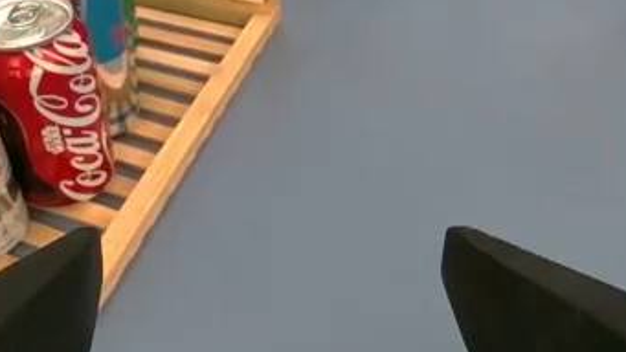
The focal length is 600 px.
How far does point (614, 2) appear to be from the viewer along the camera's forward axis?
1.869 feet

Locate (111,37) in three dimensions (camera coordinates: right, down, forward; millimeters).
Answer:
(-125, -86, 351)

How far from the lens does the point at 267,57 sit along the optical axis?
489 millimetres

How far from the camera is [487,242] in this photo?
102 millimetres

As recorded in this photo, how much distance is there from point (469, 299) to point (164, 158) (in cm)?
30.2

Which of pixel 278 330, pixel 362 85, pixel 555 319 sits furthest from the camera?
pixel 362 85

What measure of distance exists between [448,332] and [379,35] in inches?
10.72

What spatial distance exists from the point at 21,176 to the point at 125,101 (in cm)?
9.2

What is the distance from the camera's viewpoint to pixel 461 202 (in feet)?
1.321

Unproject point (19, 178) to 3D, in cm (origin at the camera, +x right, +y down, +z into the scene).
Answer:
(-17.7, 0.2, 33.5)

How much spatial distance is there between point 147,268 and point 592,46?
0.406m

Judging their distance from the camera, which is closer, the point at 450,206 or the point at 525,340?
the point at 525,340

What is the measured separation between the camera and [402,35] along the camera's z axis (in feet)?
1.704

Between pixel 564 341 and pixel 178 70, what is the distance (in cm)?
42.1

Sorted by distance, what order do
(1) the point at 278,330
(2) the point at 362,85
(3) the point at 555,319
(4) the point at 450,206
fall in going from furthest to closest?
(2) the point at 362,85 → (4) the point at 450,206 → (1) the point at 278,330 → (3) the point at 555,319

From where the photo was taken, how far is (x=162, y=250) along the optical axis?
353 mm

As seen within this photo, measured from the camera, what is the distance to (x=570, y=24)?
54.5 cm

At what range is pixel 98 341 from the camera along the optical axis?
1.011 ft

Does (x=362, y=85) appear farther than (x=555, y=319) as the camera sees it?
Yes

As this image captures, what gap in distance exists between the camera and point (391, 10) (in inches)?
21.41

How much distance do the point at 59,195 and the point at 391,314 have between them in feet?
0.679

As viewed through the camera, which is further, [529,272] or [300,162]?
[300,162]

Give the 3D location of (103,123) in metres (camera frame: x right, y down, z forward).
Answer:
(-0.126, -0.031, 0.343)
